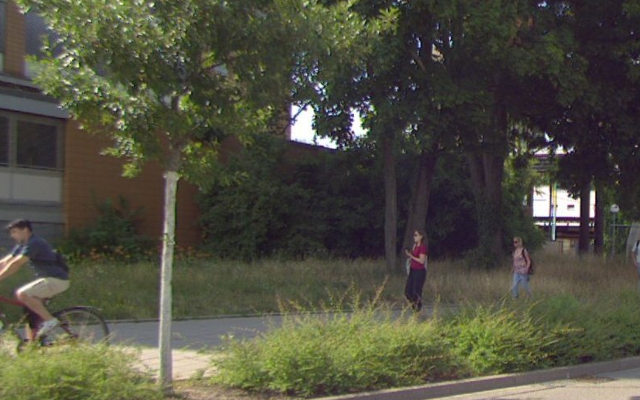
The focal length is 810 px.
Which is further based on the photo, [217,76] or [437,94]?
[437,94]

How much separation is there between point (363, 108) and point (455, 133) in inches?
93.4

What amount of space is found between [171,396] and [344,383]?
5.43ft

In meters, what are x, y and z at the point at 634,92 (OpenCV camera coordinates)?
(8.08, -2.75, 20.03)

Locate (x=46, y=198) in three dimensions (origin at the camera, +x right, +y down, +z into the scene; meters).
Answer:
(-7.49, 0.03, 25.10)

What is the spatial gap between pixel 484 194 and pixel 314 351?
18876 mm

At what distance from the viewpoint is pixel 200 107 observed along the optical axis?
7904mm

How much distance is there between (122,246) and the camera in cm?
2457

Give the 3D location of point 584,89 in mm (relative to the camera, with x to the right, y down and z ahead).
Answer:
(5983, -2472, 17879)

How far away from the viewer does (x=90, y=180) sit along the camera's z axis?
1018 inches

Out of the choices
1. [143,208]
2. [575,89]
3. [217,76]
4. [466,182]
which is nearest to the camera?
[217,76]

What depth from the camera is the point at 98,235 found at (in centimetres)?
2423

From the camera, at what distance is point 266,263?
75.5 feet

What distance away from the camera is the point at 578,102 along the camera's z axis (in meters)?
18.5

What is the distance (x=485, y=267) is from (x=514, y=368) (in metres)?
16.1

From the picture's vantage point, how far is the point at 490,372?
946 centimetres

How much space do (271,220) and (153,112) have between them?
64.9ft

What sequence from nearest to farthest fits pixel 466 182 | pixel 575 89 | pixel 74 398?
pixel 74 398 → pixel 575 89 → pixel 466 182

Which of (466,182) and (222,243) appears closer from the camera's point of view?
(222,243)

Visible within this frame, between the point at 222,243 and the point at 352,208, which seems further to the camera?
the point at 352,208

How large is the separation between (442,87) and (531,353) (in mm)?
7989

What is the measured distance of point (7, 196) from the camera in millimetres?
24261

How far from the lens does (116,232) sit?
24762 millimetres
